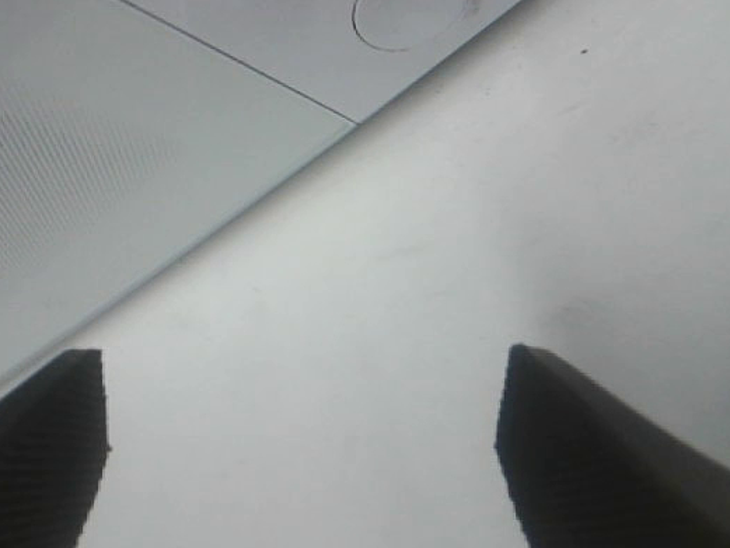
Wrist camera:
Shift needed to aim at the round door button at column 412, row 0, excluding any forward motion in centimeters? Round it.
Answer: 4 to the right, 6 up
How far in front of the end effector tip, along its axis, is the round door button at column 412, row 0 in centimeters? Round it. Digits only.
Answer: 12
